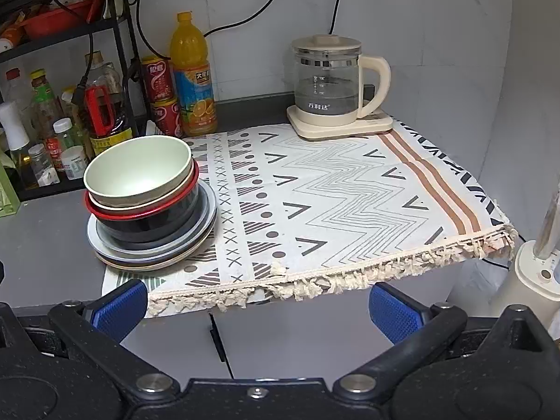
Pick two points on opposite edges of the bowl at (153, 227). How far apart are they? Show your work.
Physical size ~ 12.6 cm
Opposite edges: (109, 234), (196, 208)
Apparent size = sqrt((196 - 109)**2 + (234 - 208)**2) = 91 px
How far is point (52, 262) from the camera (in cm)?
49.7
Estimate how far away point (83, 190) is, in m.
0.66
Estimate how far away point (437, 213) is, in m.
0.52
